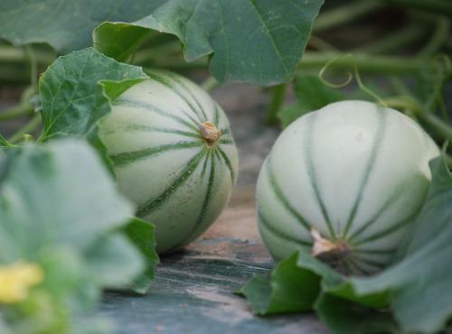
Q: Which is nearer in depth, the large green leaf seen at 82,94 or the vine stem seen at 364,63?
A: The large green leaf.
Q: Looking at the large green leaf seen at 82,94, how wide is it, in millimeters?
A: 85 millimeters.
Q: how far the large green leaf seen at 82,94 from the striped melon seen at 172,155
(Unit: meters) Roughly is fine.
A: 0.08 meters.
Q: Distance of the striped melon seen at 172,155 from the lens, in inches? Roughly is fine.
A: 28 inches.
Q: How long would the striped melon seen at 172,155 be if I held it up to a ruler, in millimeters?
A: 127 millimeters.
